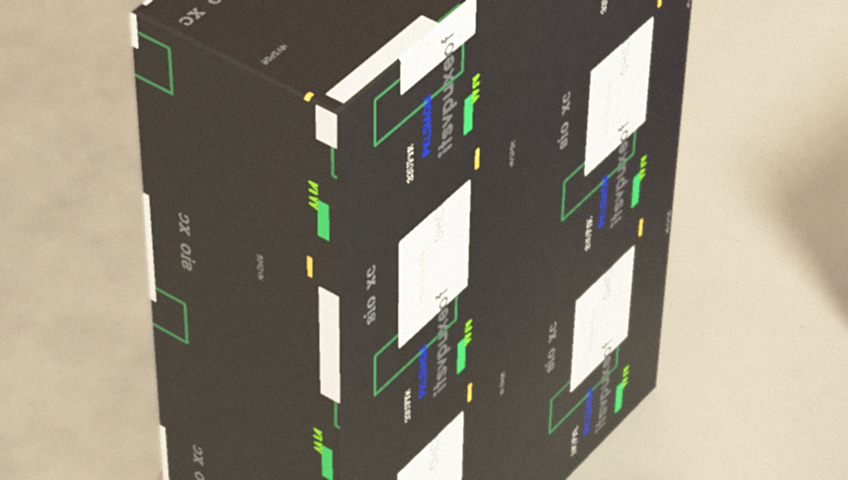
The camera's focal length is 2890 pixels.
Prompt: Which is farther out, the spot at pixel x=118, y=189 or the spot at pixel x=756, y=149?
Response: The spot at pixel x=118, y=189

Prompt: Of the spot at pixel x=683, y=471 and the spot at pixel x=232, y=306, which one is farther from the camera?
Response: The spot at pixel x=683, y=471

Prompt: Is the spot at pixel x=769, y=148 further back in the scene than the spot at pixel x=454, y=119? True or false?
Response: True

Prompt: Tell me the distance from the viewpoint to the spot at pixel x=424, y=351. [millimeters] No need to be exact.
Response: 778 millimetres

